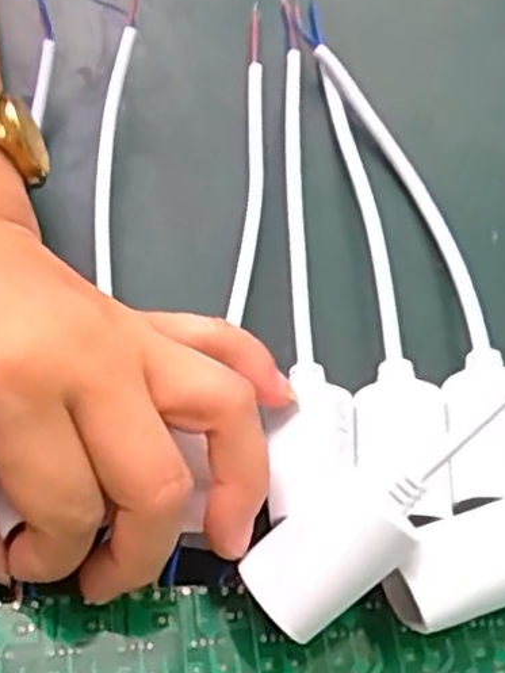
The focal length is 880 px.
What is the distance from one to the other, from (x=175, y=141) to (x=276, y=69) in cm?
4.9

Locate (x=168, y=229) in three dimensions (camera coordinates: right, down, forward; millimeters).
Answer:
(-31, -38, 325)

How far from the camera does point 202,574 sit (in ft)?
0.860

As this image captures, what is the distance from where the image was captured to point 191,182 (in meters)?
0.337

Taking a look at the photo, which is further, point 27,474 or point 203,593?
point 203,593

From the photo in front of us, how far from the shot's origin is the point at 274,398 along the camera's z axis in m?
0.267

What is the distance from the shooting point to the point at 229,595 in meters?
0.257

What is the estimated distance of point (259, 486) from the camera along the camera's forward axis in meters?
0.238

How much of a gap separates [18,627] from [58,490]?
59 millimetres

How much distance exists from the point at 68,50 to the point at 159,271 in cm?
10.1

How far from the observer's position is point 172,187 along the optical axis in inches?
13.13

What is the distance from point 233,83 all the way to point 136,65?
38 mm

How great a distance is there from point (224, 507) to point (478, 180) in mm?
168

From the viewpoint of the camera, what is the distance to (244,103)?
0.351m

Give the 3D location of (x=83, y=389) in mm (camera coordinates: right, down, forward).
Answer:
(-43, 13, 219)

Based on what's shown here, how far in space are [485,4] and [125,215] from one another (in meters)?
0.171

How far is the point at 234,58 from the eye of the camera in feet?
1.171

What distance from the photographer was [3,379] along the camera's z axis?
0.693 ft

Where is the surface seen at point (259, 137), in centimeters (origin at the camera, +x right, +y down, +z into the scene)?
(0.1, -7.3, 34.6)
